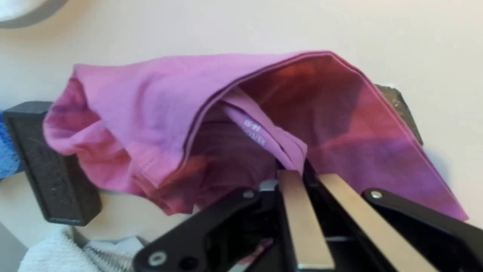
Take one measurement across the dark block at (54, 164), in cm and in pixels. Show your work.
Actual size ~ 13.1 cm
Edge pixels: (28, 101), (80, 226)
Size in the image = sqrt((80 - 28)**2 + (226 - 101)**2) = 135 px
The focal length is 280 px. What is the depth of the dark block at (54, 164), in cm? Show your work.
Depth = focal length * actual size / size in the image = 280 * 13.1 / 135 = 27.2 cm
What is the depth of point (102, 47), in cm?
22.7
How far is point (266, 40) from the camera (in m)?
0.201
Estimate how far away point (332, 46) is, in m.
0.194
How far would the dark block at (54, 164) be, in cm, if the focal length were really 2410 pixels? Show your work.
Depth = focal length * actual size / size in the image = 2410 * 13.1 / 135 = 233.9 cm
